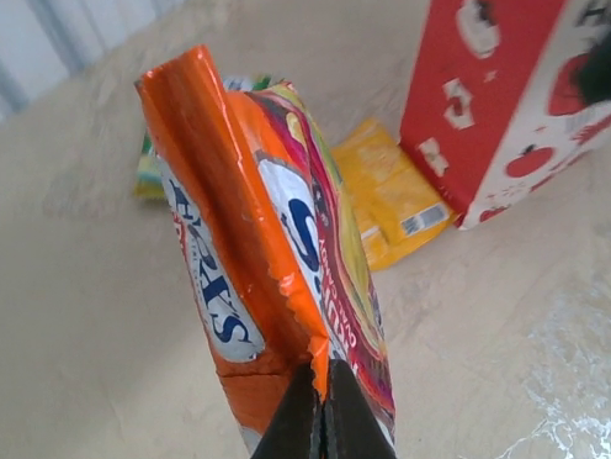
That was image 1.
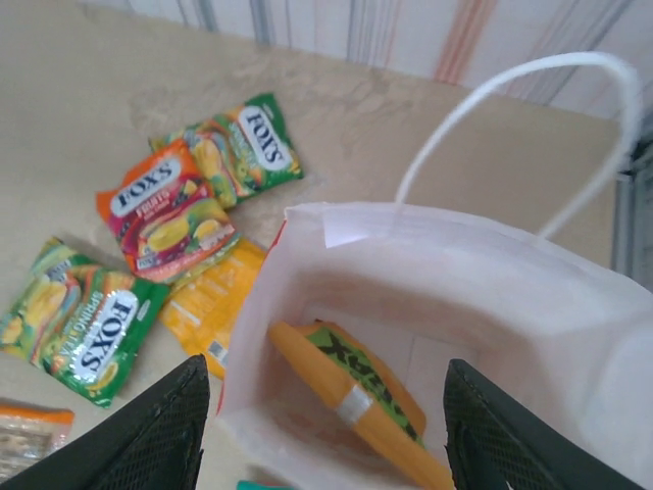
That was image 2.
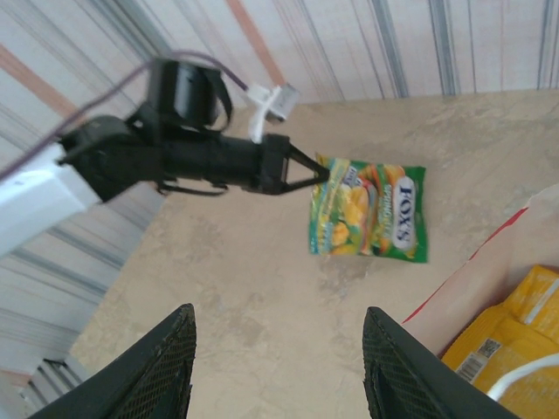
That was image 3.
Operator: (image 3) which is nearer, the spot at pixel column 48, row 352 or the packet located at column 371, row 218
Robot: The packet located at column 371, row 218
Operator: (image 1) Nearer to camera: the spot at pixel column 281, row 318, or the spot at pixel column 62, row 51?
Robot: The spot at pixel column 281, row 318
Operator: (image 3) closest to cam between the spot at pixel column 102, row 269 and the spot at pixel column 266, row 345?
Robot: The spot at pixel column 266, row 345
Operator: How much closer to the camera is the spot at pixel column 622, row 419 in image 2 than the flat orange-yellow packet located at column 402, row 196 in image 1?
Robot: 24.3 cm
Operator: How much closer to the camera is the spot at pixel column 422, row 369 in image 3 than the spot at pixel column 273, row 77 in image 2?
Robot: 50.2 cm
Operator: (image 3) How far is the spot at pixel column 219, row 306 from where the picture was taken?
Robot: About 60.2 cm
